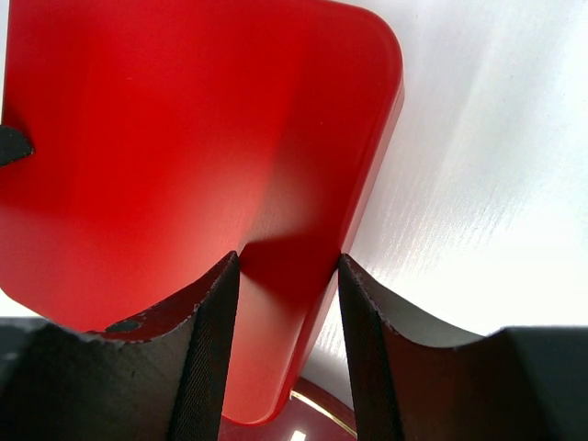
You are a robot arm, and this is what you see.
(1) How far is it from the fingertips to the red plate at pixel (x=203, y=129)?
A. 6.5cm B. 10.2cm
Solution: A
